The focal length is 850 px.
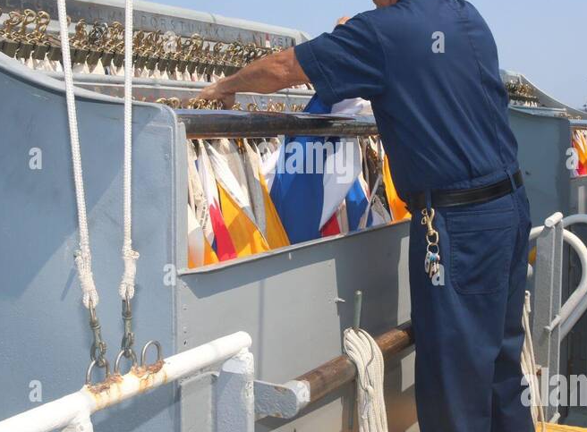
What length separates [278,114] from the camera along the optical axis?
2.36m

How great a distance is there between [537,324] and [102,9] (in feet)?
6.99

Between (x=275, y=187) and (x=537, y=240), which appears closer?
(x=275, y=187)

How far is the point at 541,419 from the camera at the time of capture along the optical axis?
135 inches

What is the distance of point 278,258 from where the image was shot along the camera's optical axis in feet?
7.10

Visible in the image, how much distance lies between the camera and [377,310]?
8.99ft

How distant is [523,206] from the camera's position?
248cm

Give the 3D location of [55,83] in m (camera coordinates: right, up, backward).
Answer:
(-0.53, 0.29, -1.88)

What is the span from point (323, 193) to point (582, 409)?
3.40 m

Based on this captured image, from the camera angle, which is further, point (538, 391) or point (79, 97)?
point (538, 391)

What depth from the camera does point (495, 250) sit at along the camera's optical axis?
7.65 ft

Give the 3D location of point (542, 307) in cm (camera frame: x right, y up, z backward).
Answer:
(101, -37, -343)

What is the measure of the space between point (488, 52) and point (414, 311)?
766 millimetres

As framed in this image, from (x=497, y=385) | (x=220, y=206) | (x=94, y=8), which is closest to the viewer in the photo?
(x=220, y=206)

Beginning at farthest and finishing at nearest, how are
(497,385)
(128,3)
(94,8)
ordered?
1. (94,8)
2. (497,385)
3. (128,3)

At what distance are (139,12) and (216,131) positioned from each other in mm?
1624

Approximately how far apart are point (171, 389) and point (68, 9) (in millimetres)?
1767

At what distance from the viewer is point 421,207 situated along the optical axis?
2.35m

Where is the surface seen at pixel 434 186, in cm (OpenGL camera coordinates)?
(39, 8, -233)

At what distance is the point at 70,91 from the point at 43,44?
1199 mm

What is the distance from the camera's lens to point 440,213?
7.61ft

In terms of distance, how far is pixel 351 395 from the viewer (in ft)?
8.63

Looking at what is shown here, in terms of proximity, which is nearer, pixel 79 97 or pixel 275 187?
pixel 79 97
